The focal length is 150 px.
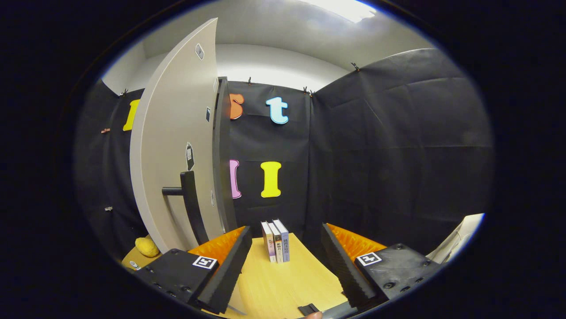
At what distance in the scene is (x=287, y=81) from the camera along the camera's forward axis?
41.00 inches

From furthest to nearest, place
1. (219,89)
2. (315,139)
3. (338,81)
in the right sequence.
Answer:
(315,139) > (338,81) > (219,89)

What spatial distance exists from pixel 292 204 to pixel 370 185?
0.631 m

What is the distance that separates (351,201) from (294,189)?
1.537 ft

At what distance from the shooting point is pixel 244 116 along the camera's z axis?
894 mm

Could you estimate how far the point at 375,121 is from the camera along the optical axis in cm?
54.3

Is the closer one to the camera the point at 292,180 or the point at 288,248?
the point at 288,248

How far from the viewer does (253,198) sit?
94.2 cm

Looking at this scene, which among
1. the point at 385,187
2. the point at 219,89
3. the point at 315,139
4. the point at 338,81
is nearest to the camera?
the point at 219,89

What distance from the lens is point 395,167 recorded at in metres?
0.457

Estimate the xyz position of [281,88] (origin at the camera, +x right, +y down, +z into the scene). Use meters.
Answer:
(-0.016, -0.678, 1.000)

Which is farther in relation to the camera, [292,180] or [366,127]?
[292,180]

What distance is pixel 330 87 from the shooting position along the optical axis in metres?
0.818

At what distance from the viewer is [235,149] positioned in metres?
0.884

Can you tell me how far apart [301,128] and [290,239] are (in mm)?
883

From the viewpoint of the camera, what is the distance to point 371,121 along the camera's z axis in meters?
0.565

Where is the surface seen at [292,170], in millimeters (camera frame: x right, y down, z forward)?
(67, 63, 1043)

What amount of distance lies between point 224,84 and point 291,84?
877mm

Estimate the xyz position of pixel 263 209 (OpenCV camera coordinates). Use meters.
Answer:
(-0.146, 0.386, 0.972)

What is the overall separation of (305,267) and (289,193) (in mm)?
644

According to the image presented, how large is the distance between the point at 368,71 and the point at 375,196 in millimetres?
726

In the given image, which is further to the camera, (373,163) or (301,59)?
(301,59)

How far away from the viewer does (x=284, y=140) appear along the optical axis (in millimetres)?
1011
